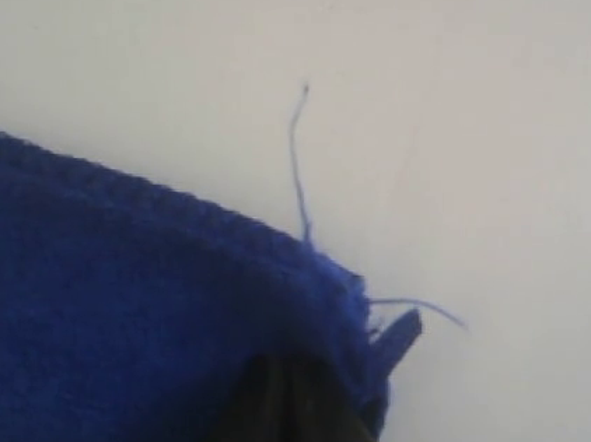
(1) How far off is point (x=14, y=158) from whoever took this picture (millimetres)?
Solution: 122 mm
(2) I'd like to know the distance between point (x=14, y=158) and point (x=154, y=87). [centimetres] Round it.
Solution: 3 cm
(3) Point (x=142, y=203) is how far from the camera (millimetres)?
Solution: 121 mm
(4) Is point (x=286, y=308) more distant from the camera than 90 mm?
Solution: Yes
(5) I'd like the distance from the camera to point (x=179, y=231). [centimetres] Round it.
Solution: 12 cm
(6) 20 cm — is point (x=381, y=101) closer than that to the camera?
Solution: Yes
